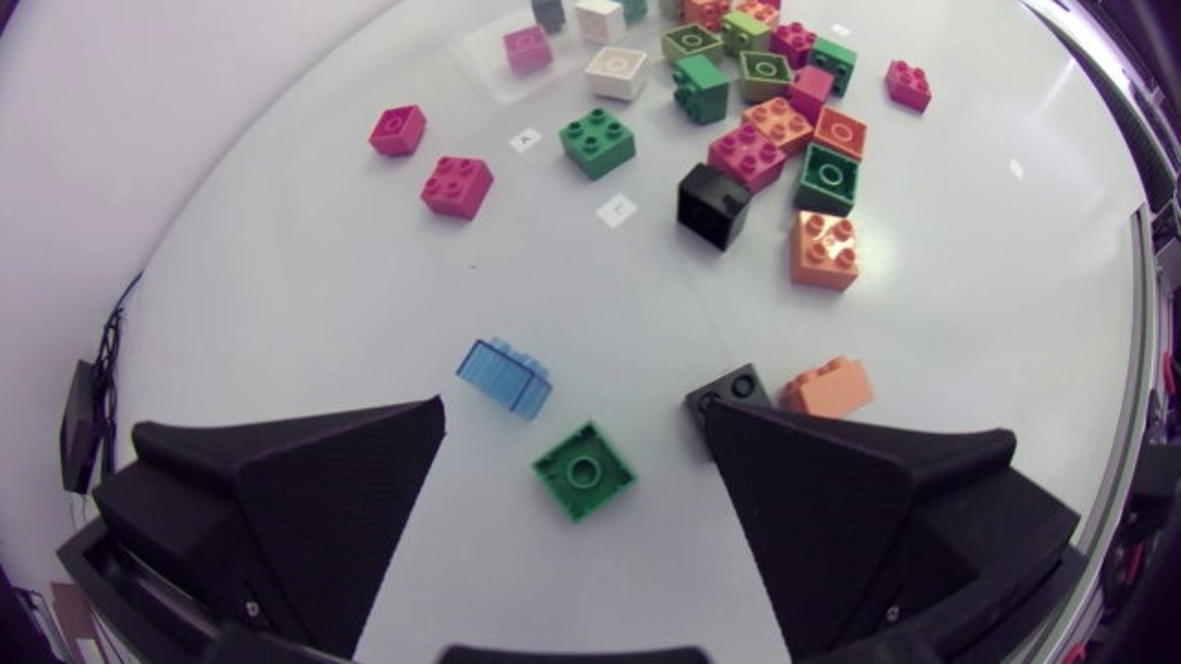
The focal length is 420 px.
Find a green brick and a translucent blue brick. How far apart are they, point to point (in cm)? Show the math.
Green brick: at (584, 473), depth: about 16.3 cm
Translucent blue brick: at (506, 375), depth: about 17.0 cm
Gap across the image: about 5.2 cm
Depth gap = 17.0 - 16.3 = 0.7 cm
Straight-line distance = sqrt(gap across the image^2 + depth gap^2) = sqrt(5.2^2 + 0.7^2) = 5.2 cm
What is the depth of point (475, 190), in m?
0.23
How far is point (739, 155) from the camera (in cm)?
20.1
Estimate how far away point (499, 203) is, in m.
0.24
